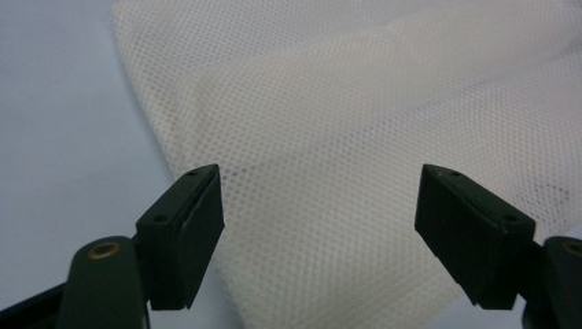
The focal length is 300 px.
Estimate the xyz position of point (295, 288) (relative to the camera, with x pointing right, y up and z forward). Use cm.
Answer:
(0.3, -6.4, 15.1)

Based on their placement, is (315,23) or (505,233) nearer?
(505,233)

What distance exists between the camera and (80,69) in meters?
0.187

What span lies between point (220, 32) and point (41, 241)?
16.3 cm

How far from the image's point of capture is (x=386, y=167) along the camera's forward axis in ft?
0.613

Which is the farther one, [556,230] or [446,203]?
[556,230]

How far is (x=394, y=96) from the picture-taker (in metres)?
0.211

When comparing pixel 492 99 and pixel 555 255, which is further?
pixel 492 99

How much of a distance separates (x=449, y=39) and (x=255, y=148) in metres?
0.194

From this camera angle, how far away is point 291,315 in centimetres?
14.6

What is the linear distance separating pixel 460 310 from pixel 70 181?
22.5cm

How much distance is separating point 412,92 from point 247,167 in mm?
133

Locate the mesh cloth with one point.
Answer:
(357, 150)

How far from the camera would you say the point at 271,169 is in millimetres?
174

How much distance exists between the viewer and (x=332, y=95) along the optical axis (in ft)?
0.663

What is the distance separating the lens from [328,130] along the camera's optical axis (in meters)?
0.190

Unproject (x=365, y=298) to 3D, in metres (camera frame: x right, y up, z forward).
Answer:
(0.040, -0.070, 0.155)

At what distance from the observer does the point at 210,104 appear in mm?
184
